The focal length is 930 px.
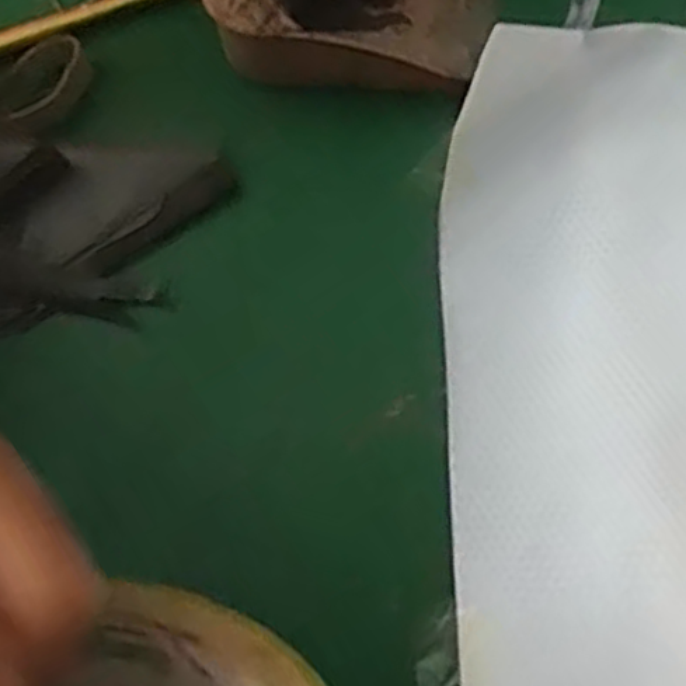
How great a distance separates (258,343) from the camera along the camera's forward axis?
34.73 inches

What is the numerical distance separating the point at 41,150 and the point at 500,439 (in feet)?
1.87

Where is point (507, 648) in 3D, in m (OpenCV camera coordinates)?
(0.062, 0.113, 0.365)

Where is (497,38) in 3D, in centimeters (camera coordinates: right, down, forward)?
(6.1, -12.0, 35.3)

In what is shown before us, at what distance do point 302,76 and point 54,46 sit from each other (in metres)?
0.24

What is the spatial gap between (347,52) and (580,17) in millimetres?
455

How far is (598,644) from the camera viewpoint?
0.36 m

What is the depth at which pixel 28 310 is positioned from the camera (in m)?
0.79

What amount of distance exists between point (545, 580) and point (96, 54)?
2.184ft

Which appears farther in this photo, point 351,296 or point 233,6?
point 351,296

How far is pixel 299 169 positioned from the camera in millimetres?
827

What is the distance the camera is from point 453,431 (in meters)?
0.38

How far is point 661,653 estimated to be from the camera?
0.35 m

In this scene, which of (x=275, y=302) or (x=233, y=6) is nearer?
(x=233, y=6)

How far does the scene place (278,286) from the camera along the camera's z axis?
86.7 cm

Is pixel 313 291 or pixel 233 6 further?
pixel 313 291

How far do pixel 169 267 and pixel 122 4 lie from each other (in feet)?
0.89

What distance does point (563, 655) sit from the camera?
0.36 metres

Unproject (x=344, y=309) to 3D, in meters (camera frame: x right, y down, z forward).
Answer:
(0.002, -0.034, 0.893)

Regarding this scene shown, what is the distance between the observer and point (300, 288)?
87.5 cm

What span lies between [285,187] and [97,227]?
167 millimetres
